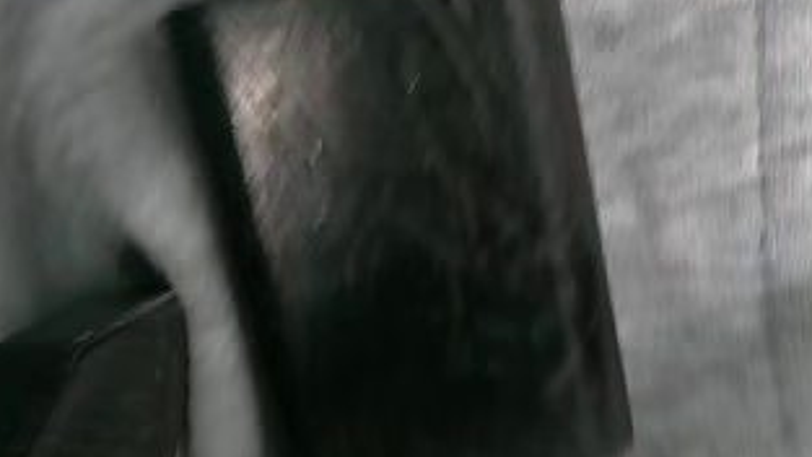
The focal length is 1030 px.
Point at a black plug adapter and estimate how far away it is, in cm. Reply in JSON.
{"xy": [387, 115], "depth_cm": 8.9}
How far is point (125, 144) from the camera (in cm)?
8.8
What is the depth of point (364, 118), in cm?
8.9
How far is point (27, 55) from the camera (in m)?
0.09
